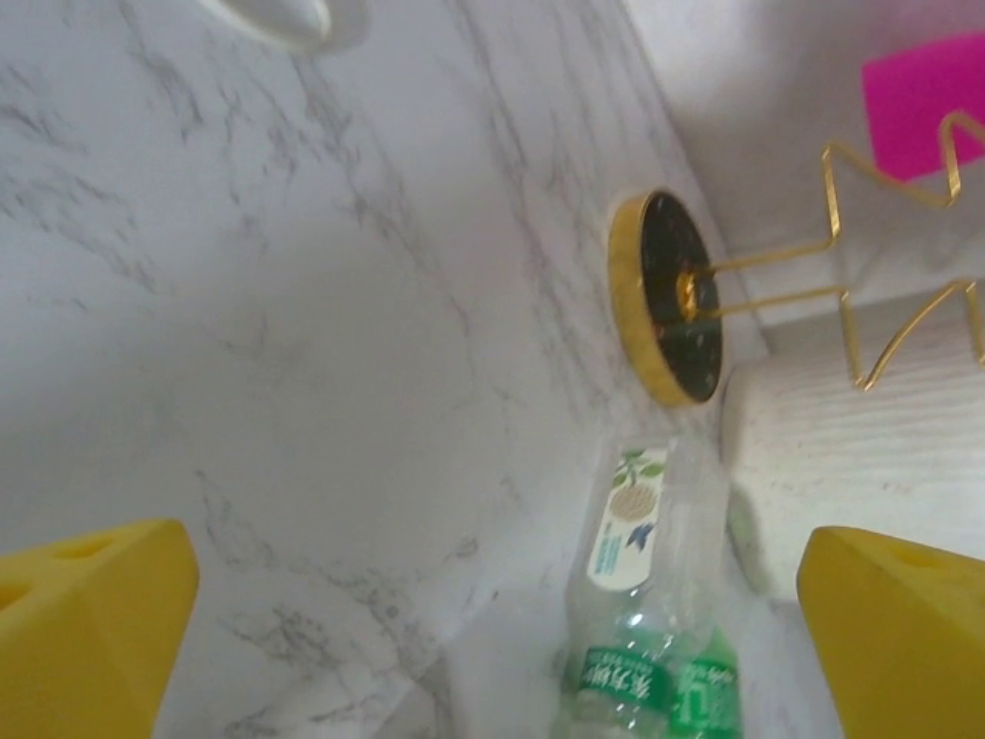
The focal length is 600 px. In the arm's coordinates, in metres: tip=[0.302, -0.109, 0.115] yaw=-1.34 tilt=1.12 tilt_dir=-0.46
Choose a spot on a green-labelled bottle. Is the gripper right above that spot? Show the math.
Green-labelled bottle: pixel (647, 616)
Going straight down, the gripper lands at: (176, 536)
Gap right in the picture ≈ 0.185 m
Gap up in the picture ≈ -0.034 m
Picture right, in the arm's axes = (cos(yaw), sin(yaw)) = (cos(-1.34), sin(-1.34)) = (0.229, -0.973)
Picture up, in the arm's axes = (-sin(yaw), cos(yaw)) = (0.973, 0.229)
Move = gap right × picture right + gap up × picture up = 0.185 × (0.229, -0.973) + (-0.034) × (0.973, 0.229) = (0.009, -0.188) m
Goal = tip + move = (0.302, -0.109) + (0.009, -0.188) = (0.311, -0.297) m
Distance to move = √(0.009² + (-0.188)²) = 0.188 m
Lined up (within 0.02 m)? 0.188 ≥ 0.02, so no
